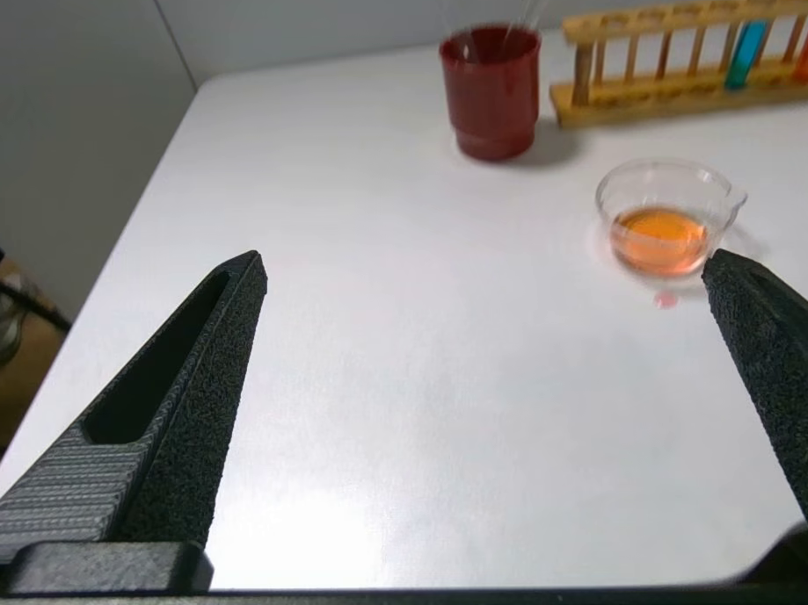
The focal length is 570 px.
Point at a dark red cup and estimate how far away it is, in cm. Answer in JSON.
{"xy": [483, 81], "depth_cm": 43.0}
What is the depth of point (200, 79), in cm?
68.8
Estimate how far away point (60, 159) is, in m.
0.767
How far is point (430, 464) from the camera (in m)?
0.305
